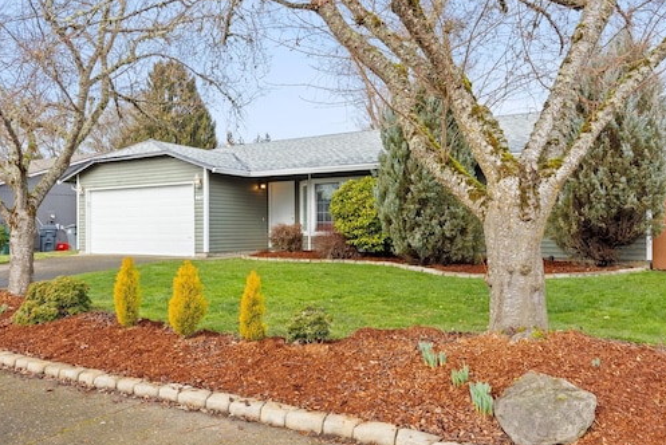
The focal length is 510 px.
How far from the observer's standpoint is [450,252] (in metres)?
10.4

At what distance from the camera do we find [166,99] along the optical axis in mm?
7264

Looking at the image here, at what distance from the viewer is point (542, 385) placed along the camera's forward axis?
122 inches

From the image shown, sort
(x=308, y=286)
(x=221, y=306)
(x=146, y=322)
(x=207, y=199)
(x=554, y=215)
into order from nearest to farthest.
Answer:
(x=146, y=322)
(x=221, y=306)
(x=308, y=286)
(x=554, y=215)
(x=207, y=199)

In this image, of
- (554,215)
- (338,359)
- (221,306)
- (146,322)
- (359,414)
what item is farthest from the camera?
(554,215)

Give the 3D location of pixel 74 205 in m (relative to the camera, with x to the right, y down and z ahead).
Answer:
(-12.18, -0.79, 23.07)

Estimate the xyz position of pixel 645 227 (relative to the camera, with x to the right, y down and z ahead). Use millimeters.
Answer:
(5549, 85, 9441)

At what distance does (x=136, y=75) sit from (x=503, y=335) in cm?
544

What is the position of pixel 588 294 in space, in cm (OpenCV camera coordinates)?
(365, 103, 753)

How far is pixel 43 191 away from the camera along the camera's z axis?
6687 millimetres

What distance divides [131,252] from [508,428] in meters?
14.2

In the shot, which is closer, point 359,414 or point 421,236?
point 359,414

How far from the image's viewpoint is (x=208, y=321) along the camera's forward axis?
5919mm

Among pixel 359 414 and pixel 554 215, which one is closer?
pixel 359 414

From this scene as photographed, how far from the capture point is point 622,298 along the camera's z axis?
284 inches

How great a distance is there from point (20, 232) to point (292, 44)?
480 cm

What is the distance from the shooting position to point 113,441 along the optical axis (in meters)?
3.00

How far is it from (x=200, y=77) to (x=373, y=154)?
8028mm

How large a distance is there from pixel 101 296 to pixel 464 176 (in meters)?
5.81

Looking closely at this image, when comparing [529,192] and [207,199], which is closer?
[529,192]

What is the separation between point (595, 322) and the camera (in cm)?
598

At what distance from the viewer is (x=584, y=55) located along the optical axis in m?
4.35

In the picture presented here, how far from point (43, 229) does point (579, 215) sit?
19075mm
